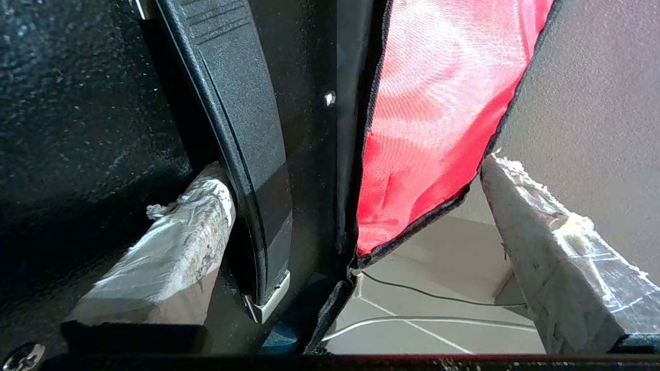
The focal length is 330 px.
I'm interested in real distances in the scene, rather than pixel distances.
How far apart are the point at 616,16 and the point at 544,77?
0.07 meters

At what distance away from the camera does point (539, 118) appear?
0.36 meters

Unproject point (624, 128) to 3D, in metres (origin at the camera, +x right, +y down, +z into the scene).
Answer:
(0.277, -0.057, 0.314)

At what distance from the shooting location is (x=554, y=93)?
336mm

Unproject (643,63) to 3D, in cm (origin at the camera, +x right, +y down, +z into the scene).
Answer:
(26.3, -10.6, 28.0)

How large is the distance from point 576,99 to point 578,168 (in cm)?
8.0

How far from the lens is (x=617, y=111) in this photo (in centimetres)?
31.0

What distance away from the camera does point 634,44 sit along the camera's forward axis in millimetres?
277

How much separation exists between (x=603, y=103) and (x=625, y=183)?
0.09 metres

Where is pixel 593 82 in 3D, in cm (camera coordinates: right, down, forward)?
(24.4, -10.0, 30.9)

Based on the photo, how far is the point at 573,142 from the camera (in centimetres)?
34.9

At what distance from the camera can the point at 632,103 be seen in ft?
0.98

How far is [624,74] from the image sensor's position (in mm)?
292

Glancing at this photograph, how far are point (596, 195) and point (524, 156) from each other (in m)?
0.08

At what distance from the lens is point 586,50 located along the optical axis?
29.9 cm

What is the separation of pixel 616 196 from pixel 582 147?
0.07 metres

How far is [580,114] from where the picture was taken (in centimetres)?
33.0
